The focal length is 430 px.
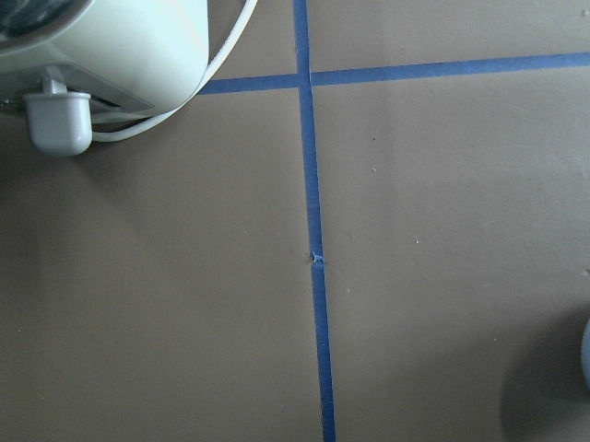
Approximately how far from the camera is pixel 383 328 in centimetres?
33.4

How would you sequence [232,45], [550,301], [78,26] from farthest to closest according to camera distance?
[550,301], [232,45], [78,26]

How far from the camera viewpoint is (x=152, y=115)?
0.298 m

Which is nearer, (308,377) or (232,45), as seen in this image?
(232,45)

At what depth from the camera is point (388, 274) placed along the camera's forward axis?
0.330 m

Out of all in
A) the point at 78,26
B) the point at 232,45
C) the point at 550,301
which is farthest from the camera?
the point at 550,301

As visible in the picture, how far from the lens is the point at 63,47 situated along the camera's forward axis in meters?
0.159

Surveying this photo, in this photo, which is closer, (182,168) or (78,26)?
(78,26)

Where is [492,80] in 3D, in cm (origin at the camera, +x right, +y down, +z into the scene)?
(14.5, -10.5, 31.5)

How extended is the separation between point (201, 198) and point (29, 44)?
0.183 meters

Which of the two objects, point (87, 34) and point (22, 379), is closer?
point (87, 34)

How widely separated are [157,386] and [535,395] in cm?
29.9

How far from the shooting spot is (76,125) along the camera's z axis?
0.612ft

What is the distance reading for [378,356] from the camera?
0.336m

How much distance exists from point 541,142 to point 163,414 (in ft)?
1.180

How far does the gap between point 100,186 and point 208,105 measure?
103 mm

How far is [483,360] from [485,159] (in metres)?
0.156

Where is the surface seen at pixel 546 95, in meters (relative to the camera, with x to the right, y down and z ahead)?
(0.185, -0.095, 0.316)

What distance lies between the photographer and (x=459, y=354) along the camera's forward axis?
33.5 centimetres

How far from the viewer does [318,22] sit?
1.026 feet

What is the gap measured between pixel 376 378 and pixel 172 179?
22.1 cm

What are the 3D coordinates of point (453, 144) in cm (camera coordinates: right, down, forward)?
(11.8, -5.9, 32.0)

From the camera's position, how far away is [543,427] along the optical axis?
0.340 m
